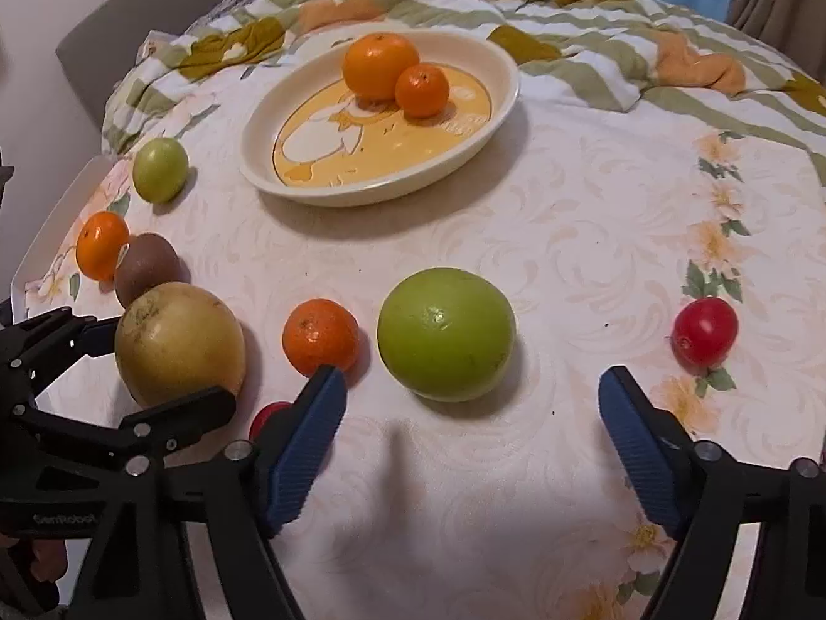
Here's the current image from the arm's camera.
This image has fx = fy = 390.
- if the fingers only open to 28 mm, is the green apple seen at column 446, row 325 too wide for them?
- Yes
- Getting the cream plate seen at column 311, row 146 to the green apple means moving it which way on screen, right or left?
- Right
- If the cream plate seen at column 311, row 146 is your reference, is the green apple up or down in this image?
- Down
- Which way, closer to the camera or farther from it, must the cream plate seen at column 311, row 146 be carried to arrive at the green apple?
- Closer
